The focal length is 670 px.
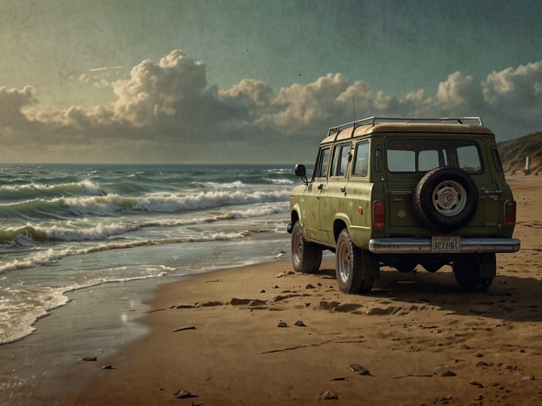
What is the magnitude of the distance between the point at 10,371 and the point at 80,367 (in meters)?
0.58

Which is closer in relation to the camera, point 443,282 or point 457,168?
point 457,168

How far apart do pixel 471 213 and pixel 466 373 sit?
3000 mm

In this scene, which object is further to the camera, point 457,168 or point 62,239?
point 62,239

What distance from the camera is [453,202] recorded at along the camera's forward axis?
7862mm

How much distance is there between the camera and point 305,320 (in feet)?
24.1

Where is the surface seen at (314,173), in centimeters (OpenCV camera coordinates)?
(68, -46, 1050)

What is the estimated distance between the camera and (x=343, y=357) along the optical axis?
5800 millimetres

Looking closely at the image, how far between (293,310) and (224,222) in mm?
15416

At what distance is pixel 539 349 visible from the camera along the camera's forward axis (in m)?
5.75

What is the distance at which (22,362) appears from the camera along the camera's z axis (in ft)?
19.5

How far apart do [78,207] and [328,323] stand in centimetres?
2151

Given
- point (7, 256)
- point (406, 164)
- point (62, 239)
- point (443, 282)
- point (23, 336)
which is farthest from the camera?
point (62, 239)

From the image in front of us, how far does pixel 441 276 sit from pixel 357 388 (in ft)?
19.0

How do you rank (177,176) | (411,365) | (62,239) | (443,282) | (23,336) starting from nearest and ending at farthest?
(411,365) → (23,336) → (443,282) → (62,239) → (177,176)

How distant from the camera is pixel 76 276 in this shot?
36.7ft

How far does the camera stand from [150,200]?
30.6 m

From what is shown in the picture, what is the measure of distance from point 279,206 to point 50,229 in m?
15.5

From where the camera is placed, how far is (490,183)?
826cm

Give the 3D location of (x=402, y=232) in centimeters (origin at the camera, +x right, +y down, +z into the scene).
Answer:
(154, 35, 788)

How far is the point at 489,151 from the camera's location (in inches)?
332

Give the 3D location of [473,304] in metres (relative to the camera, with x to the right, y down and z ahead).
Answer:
(2.38, 1.20, 7.90)

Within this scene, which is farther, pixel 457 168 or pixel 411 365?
pixel 457 168
